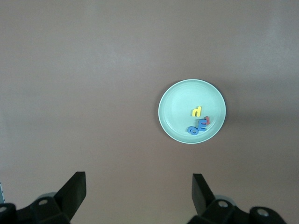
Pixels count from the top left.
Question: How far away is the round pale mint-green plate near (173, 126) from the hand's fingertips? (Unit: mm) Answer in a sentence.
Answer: Measured from the fingertips, the round pale mint-green plate near (173, 126) is 429 mm away.

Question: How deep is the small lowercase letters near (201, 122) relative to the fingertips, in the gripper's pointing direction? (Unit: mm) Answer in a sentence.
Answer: Measured along the approach axis, the fingertips are short of the small lowercase letters near (201, 122) by 395 mm.

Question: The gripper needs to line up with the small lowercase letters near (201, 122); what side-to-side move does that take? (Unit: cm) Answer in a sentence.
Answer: The side-to-side move that centers the gripper on the small lowercase letters near (201, 122) is 16.4 cm to the right.

